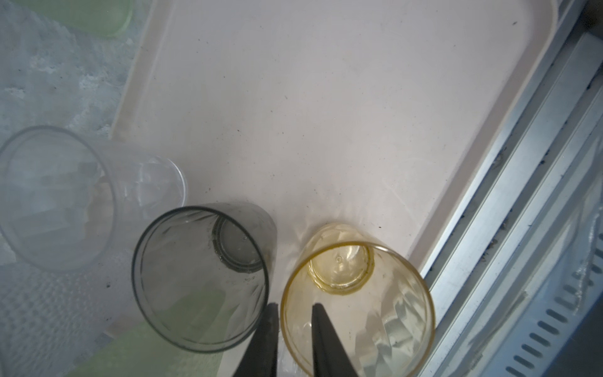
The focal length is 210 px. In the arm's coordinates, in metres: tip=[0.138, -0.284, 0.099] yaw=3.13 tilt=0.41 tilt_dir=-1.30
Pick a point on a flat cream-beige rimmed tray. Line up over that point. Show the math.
Flat cream-beige rimmed tray: pixel (326, 114)
Going straight down, the gripper lands at: (306, 250)
Error right in the picture ≈ 0.016 m
Error up in the picture ≈ 0.103 m
Picture right, in the arm's axes = (cos(yaw), sin(yaw)) = (cos(3.13), sin(3.13)) = (-1.000, 0.012)
Picture up, in the arm's axes = (-sin(yaw), cos(yaw)) = (-0.012, -1.000)
Move = error right × picture right + error up × picture up = 0.016 × (-1.000, 0.012) + 0.103 × (-0.012, -1.000) = (-0.017, -0.103) m
New position = tip + move = (0.138, -0.284) + (-0.017, -0.103) = (0.121, -0.387) m
Distance to move = √((-0.017)² + (-0.103)²) = 0.104 m
Lined up before the move (within 0.02 m)? 0.104 ≥ 0.02, so no
